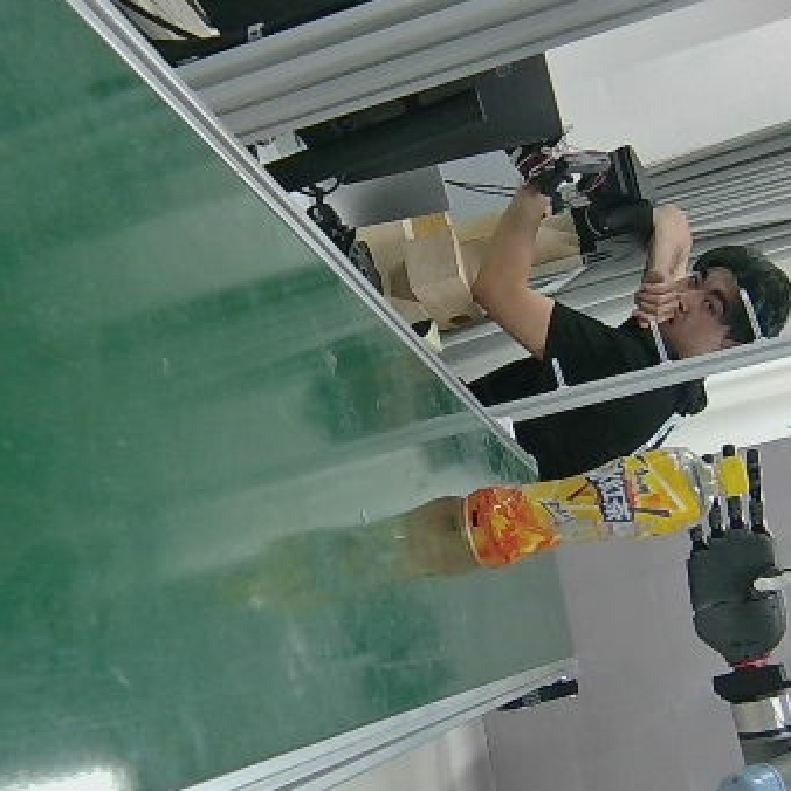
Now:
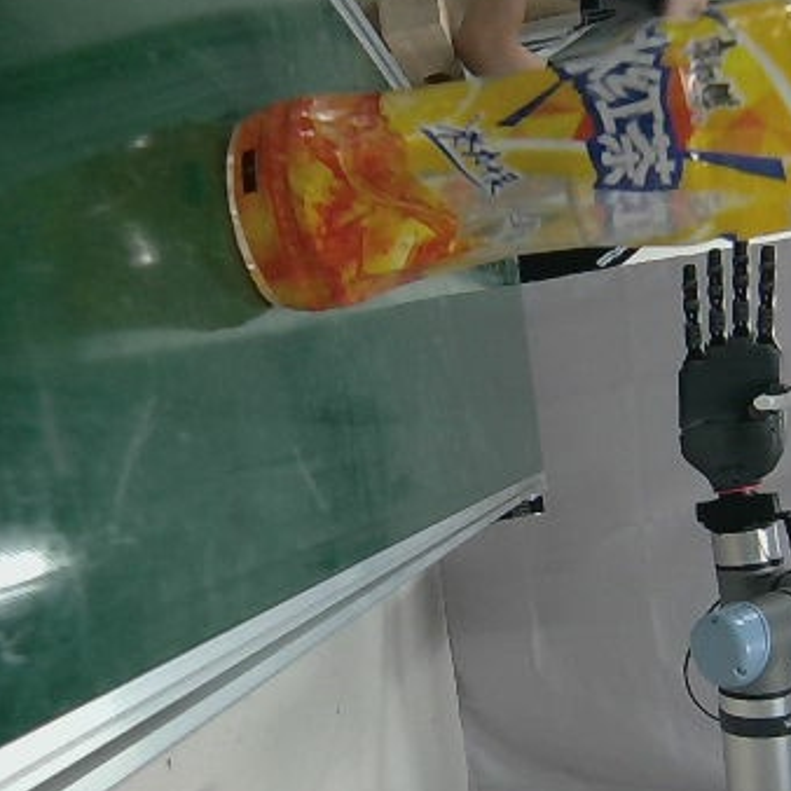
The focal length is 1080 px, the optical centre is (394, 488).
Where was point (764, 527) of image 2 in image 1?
[775, 696]
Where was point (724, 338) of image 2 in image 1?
[722, 530]
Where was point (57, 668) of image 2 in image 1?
[272, 727]
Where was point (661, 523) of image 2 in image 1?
[688, 701]
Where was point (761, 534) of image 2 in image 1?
[775, 702]
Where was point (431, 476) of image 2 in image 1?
[472, 649]
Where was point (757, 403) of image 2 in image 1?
[756, 585]
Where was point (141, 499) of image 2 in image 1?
[301, 643]
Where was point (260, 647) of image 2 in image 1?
[365, 745]
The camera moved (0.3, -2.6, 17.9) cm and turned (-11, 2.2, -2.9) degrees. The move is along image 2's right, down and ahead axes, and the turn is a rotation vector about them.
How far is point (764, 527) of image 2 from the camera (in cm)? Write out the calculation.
Same point in image 1: (775, 696)
Lens distortion: small
With the camera's turn undone = (775, 696) rotated by (11, -2.2, 2.9) degrees = (717, 502)
Parallax in x = 717 - 764 = -47 px
Pixels from centre = 717 - 394 = 323 px
Depth = (focal length * move right - pixels from centre * move ahead) / parallax = (1080 * 0.3 - 323 * 17.9) / (-47) = (324 - 5781.7) / (-47) = -5457.7 / (-47) = 116.1 cm
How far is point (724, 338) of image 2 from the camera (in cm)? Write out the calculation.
Same point in image 1: (722, 530)
Lens distortion: small
With the camera's turn undone = (722, 530) rotated by (11, -2.2, 2.9) degrees = (683, 338)
Parallax in x = 683 - 724 = -41 px
Pixels from centre = 683 - 394 = 289 px
Depth = (focal length * move right - pixels from centre * move ahead) / parallax = (1080 * 0.3 - 289 * 17.9) / (-41) = (324 - 5173.1) / (-41) = -4849.1 / (-41) = 118.3 cm
